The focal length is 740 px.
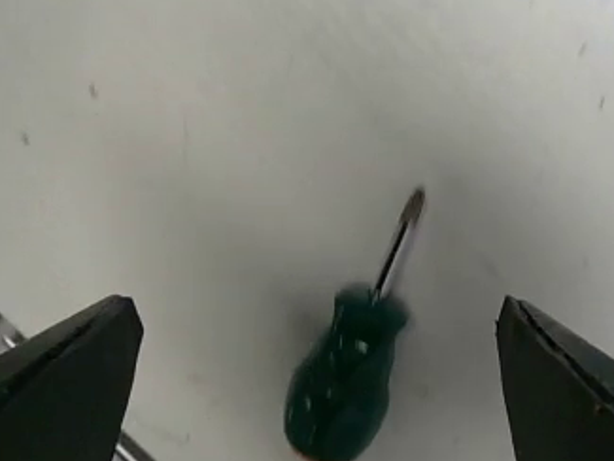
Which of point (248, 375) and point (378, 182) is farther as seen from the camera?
point (248, 375)

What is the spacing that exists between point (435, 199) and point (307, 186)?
44 mm

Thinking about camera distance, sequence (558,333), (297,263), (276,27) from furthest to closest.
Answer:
(297,263) → (276,27) → (558,333)

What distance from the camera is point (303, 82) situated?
0.24 m

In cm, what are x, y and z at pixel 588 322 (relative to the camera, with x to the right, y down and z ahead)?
(9.3, 3.0, 23.8)

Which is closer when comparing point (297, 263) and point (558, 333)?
point (558, 333)

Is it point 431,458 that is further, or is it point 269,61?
point 431,458

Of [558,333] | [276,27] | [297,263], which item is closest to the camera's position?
[558,333]

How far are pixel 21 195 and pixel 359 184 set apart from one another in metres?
0.13

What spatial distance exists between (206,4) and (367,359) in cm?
12.7

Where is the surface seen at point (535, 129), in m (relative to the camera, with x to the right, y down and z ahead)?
(0.071, -0.031, 0.226)

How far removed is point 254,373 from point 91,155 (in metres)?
0.10

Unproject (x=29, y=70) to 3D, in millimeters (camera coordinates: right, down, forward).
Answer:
(-98, -57, 268)

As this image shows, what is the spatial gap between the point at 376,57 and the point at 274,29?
3.4 cm

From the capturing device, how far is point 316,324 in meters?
0.27

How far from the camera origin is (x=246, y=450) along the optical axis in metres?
0.29

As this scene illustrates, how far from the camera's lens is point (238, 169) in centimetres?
25.7

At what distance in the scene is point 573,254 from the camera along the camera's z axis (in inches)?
9.18

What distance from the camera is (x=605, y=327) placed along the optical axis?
237mm

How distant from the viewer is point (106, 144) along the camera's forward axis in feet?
0.88

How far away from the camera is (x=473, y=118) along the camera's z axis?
230mm

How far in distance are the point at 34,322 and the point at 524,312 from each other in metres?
0.22

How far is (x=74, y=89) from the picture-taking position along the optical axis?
0.27 metres
